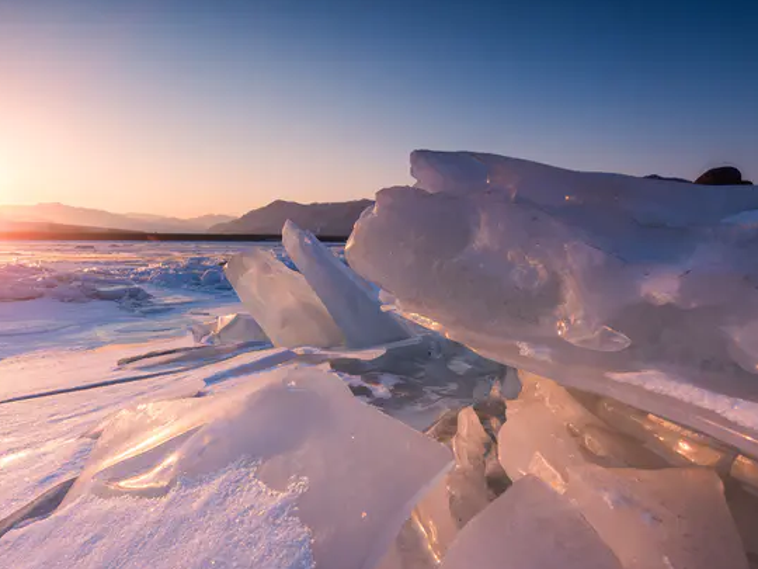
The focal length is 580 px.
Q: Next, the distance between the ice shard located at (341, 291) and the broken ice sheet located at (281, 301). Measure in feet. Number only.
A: 1.1
